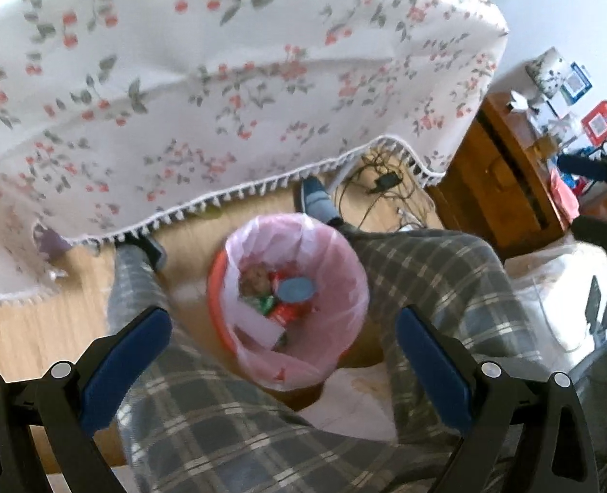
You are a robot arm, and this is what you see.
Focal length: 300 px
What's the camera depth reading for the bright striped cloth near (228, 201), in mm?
bright striped cloth not visible

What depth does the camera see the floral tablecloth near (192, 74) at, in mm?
226

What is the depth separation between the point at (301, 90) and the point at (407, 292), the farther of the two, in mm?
164

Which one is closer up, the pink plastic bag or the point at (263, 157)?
point at (263, 157)

